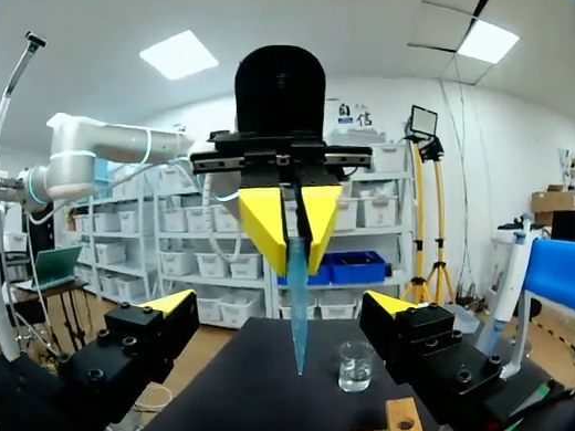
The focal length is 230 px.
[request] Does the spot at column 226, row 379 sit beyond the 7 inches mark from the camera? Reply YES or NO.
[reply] YES
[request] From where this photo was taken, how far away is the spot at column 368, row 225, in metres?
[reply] Looks like 1.718 metres.
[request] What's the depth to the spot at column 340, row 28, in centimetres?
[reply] 146.6 centimetres from the camera.
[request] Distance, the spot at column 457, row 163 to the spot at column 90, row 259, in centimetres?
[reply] Just about 489.2 centimetres.
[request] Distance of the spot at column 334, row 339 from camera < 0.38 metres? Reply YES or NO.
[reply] NO
